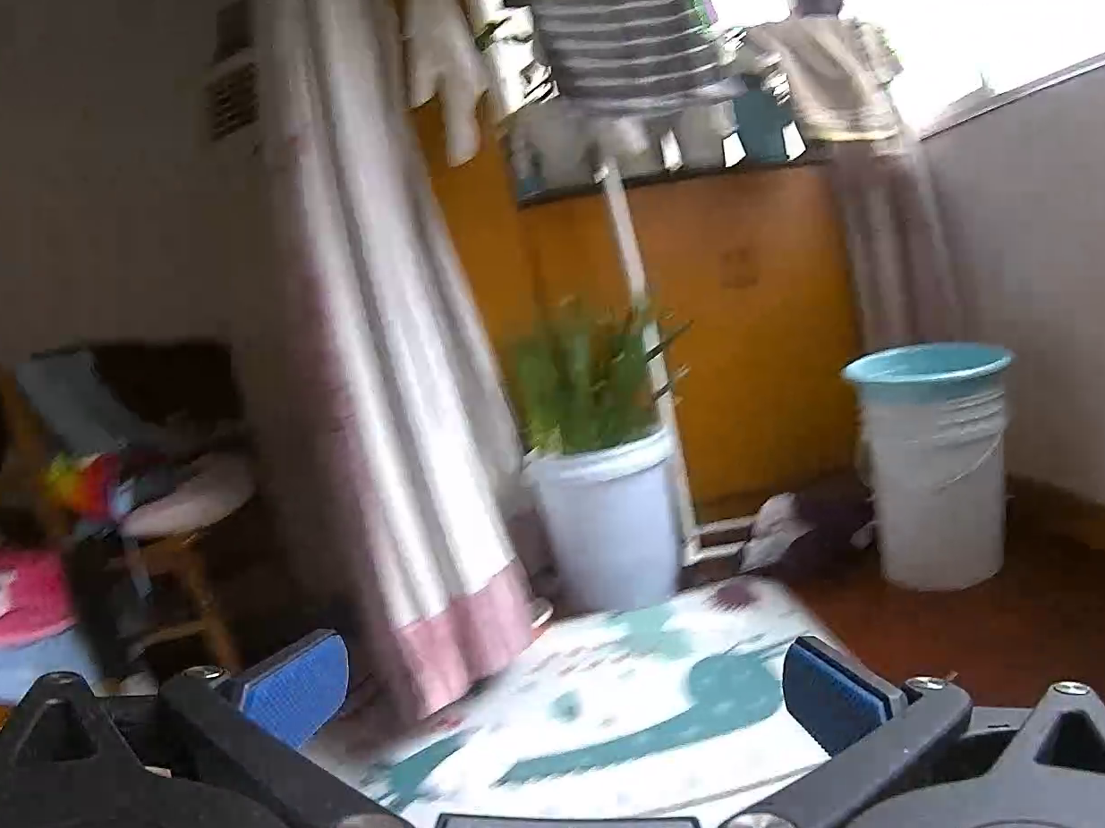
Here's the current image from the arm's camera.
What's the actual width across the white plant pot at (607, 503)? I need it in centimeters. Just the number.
29.2
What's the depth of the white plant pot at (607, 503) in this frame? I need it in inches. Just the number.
54.5
